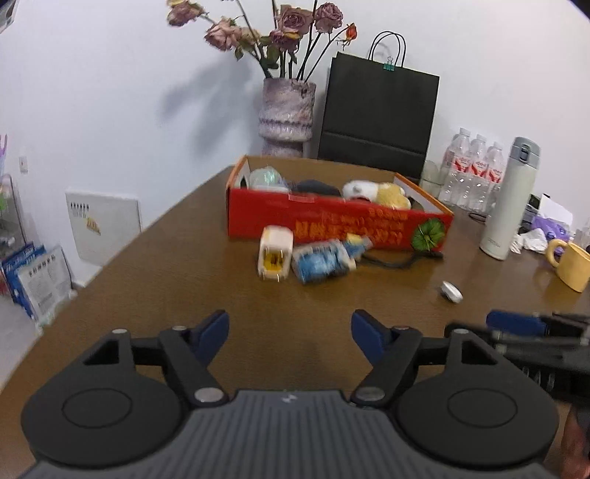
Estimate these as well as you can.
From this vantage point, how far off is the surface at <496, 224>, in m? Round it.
0.40 meters.
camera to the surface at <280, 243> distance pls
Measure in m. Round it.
0.28 meters.
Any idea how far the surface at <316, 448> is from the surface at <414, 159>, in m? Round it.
0.65 meters.
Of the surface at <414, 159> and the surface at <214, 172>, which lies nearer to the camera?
The surface at <414, 159>.
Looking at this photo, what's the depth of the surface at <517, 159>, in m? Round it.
0.34 meters.
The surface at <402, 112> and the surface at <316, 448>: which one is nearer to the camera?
The surface at <316, 448>.
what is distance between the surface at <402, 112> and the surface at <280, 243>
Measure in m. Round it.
0.47 meters.
